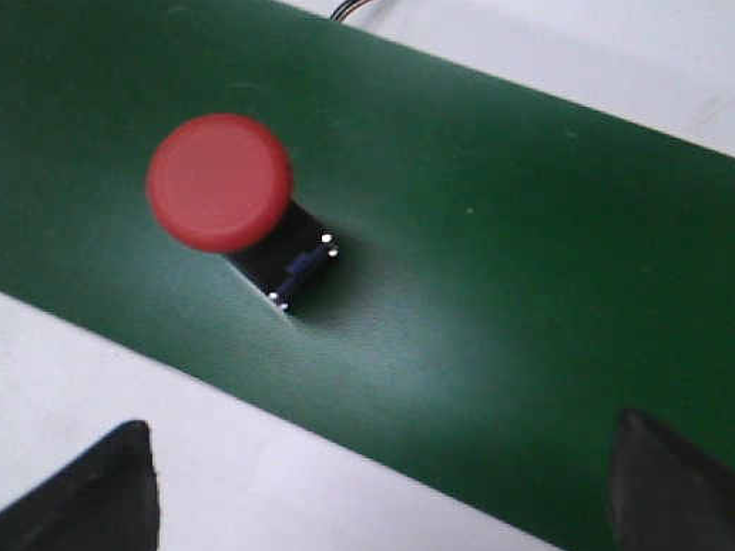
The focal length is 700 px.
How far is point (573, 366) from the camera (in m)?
0.237
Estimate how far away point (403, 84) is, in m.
0.264
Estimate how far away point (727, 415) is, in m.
0.230
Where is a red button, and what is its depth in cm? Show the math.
Location: (218, 174)
Opposite edges: (147, 182), (291, 182)
Apparent span = 291 - 147 = 144 px
True span: about 3.5 cm
Distance = focal length * true span / apparent span = 700 * 3.5 / 144 = 17.0 cm
